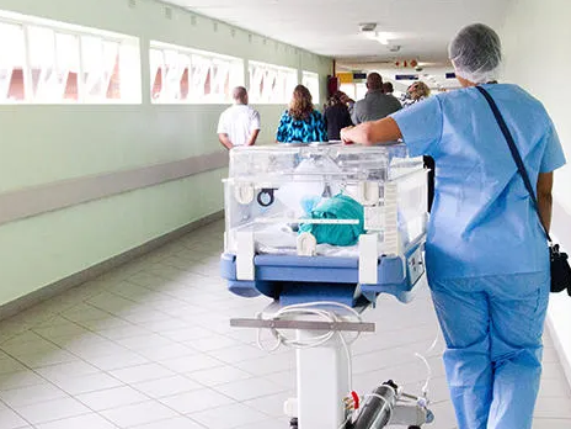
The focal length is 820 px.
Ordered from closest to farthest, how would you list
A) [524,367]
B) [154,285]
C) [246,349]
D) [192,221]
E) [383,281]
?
[383,281], [524,367], [246,349], [154,285], [192,221]

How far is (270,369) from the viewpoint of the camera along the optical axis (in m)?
4.47

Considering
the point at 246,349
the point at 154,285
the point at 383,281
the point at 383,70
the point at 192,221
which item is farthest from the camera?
the point at 383,70

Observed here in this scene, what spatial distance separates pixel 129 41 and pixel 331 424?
6353mm

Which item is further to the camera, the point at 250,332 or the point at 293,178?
the point at 250,332

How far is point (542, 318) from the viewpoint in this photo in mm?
2876

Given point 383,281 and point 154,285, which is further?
point 154,285

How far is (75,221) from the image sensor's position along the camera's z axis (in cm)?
681

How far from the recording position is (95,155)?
23.9ft

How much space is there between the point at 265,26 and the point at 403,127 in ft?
31.4

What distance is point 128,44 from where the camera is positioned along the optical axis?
8.31 m

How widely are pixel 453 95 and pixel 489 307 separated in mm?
754

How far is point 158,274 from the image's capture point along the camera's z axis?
7275mm

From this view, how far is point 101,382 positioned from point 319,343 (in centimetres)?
210

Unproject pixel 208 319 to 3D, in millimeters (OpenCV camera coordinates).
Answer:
(-525, 720, 5603)

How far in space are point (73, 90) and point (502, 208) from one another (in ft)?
17.1

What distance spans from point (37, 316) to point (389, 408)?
11.7ft

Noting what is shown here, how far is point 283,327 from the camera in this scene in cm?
253

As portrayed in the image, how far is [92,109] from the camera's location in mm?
7253

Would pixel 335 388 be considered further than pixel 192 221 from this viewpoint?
No

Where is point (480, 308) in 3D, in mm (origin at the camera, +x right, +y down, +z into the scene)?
(684, 330, 2835)

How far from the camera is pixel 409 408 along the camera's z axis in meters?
3.11

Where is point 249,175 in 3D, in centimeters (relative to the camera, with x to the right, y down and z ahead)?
(-12, -13, 280)
